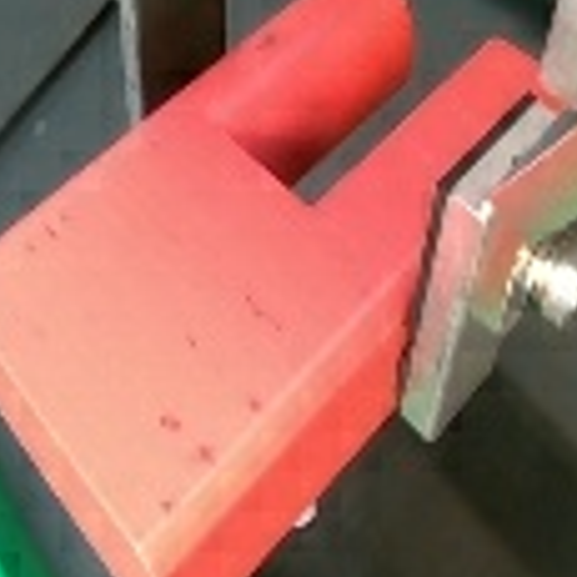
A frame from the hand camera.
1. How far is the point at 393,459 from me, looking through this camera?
Roughly 306 mm.
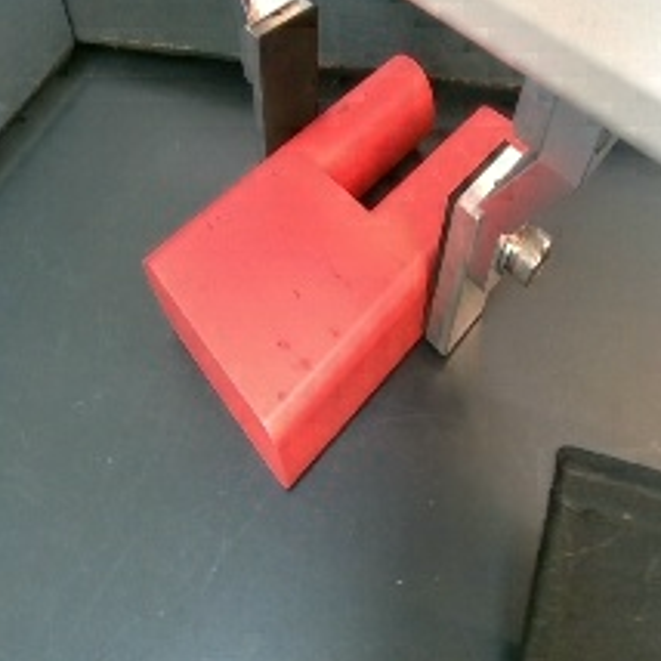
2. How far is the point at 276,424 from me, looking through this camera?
Roughly 113 mm.
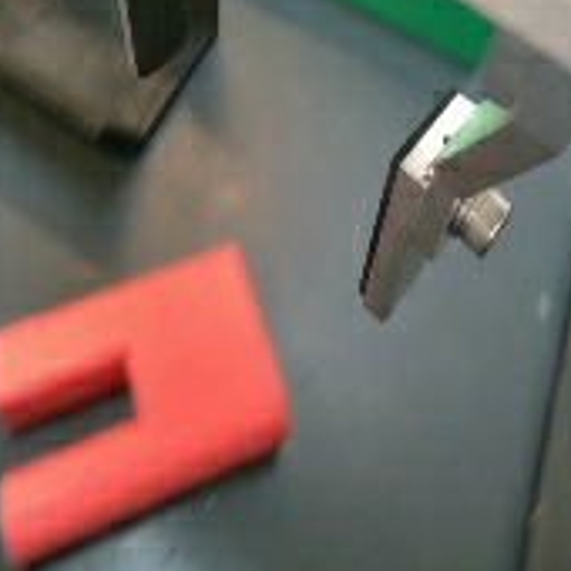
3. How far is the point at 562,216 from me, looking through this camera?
Roughly 275 mm.
